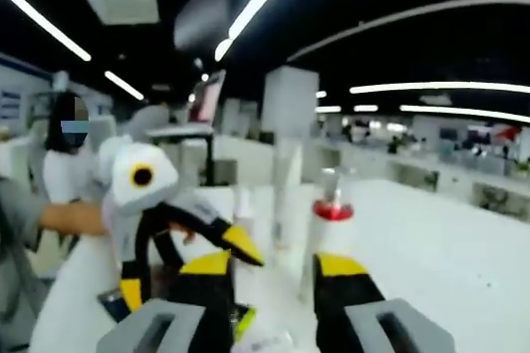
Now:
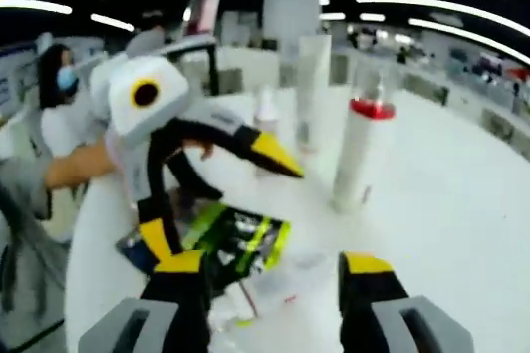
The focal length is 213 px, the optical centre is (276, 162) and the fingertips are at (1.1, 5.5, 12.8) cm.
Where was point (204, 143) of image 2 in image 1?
[188, 229]
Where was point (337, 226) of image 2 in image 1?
[301, 314]
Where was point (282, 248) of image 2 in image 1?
[245, 330]
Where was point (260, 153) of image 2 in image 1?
[230, 242]
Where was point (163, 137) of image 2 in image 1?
[152, 216]
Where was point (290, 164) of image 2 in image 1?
[255, 254]
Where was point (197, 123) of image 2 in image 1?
[182, 210]
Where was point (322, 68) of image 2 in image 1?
[294, 172]
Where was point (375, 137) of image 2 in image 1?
[332, 236]
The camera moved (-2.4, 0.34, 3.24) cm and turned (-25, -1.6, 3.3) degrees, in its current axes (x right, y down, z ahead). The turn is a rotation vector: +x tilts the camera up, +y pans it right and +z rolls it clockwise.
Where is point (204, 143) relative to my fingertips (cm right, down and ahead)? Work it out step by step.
Same point in image 1: (188, 229)
Lens distortion: too large to triangulate
Estimated depth: about 21.1 cm
Right of the camera: about -7.4 cm
Down from the camera: about -2.0 cm
From the fingertips = (right, down, depth) - fingertips = (-7.4, -2.0, 21.1) - (1.1, 5.5, 12.8) = (-8.5, -7.5, 8.3) cm
Is that point where the fingertips would close? no
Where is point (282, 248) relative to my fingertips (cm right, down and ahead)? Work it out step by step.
Same point in image 1: (245, 330)
Lens distortion: too large to triangulate
Estimated depth: about 19.4 cm
Right of the camera: about 0.6 cm
Down from the camera: about 8.4 cm
From the fingertips = (right, down, depth) - fingertips = (0.6, 8.4, 19.4) - (1.1, 5.5, 12.8) = (-0.5, 2.9, 6.6) cm
Is that point where the fingertips would close? no
